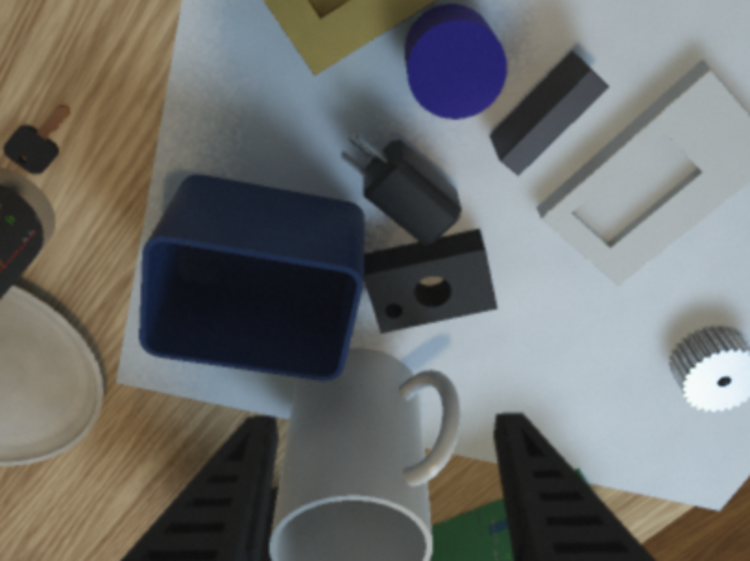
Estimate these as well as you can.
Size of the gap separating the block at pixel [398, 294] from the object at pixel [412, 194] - 1.4 centimeters
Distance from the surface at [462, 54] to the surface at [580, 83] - 5.6 centimeters
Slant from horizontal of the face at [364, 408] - 90 deg
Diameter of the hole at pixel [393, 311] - 1.0 centimeters
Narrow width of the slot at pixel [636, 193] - 3.4 centimeters
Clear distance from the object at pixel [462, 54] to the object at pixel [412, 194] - 2.7 centimeters
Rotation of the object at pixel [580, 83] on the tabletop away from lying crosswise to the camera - 51 deg
